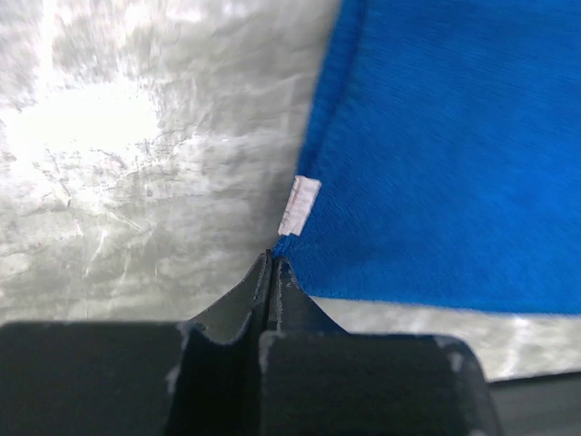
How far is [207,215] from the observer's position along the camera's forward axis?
0.460 feet

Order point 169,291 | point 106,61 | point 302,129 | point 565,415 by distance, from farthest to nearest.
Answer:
point 565,415, point 169,291, point 302,129, point 106,61

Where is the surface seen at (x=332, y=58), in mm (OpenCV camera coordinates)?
(15, -55, 120)

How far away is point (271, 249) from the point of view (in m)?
0.15

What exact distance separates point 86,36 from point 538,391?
341 mm

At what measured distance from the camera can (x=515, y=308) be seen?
0.676 feet

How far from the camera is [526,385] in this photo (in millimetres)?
254

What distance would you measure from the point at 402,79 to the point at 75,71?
0.363 feet

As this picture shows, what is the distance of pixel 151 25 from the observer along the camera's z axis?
104 mm

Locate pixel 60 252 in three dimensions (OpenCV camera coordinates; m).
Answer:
(-0.089, 0.013, 0.137)

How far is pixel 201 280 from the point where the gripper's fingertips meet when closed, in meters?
0.03

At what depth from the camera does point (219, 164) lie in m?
0.13

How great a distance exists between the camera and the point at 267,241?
0.497 ft

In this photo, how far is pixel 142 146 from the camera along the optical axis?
0.400 ft

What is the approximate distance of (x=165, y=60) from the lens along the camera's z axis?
110 millimetres

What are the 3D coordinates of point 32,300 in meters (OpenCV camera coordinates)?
(-0.107, 0.033, 0.146)

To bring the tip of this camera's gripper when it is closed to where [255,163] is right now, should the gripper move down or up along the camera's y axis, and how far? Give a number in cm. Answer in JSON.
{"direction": "up", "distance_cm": 3.9}

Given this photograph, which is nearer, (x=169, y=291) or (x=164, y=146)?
(x=164, y=146)

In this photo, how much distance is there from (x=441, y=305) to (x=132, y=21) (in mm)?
188

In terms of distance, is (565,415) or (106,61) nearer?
(106,61)

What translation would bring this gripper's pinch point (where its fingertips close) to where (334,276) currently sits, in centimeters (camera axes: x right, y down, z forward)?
(2.7, 0.9, 1.9)

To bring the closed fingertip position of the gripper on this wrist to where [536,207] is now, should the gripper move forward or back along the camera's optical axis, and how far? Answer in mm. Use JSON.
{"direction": "forward", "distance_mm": 26}

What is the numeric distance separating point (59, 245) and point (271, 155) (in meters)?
0.09

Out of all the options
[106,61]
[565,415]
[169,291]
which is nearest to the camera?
[106,61]

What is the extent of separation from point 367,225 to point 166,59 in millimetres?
103

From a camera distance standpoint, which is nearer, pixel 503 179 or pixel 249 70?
pixel 249 70
